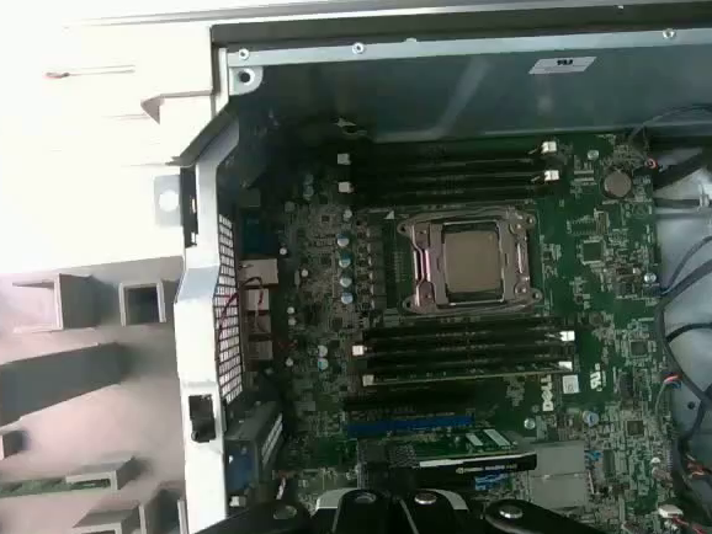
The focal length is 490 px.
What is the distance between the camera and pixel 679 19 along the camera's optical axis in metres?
0.221

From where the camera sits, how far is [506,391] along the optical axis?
1.164 feet

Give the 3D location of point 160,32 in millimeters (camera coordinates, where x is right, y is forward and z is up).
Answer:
(-85, 212, 102)

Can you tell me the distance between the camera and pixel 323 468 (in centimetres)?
34.4

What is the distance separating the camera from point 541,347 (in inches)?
13.90

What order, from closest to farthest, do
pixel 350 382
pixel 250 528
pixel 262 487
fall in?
1. pixel 250 528
2. pixel 262 487
3. pixel 350 382

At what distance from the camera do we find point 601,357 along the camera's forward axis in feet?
1.173

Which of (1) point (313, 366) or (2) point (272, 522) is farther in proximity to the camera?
(1) point (313, 366)

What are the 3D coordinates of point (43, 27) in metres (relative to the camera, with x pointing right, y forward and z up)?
(-0.245, 0.384, 0.188)

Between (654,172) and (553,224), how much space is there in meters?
0.094

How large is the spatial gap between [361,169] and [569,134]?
0.159m

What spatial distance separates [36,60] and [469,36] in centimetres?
34.8

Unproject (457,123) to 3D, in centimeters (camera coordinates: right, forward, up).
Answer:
(7.1, 34.1, 9.9)

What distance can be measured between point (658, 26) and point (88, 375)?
376 mm

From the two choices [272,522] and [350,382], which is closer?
[272,522]

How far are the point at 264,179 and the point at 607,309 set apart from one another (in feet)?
0.892

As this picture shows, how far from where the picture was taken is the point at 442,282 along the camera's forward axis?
35.2cm

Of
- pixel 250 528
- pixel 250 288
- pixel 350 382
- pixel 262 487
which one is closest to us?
pixel 250 528

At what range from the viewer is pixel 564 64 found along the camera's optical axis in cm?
25.4

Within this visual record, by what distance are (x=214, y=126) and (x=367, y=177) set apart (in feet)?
0.525

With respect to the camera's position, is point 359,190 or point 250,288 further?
point 359,190

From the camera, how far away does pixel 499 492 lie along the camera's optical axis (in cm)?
34.9

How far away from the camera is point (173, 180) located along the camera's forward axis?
224 mm
